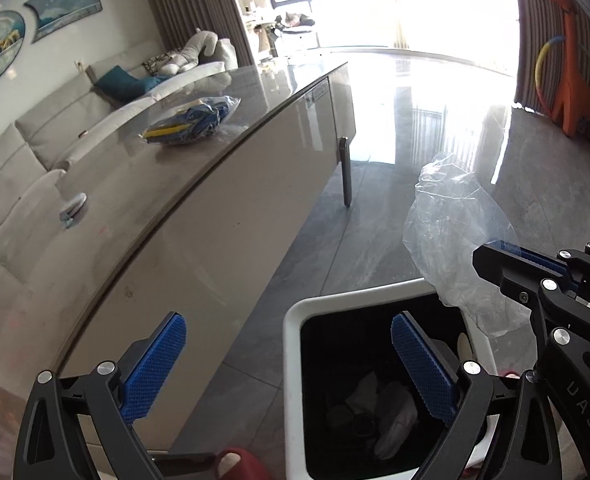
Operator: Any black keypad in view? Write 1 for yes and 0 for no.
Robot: 0
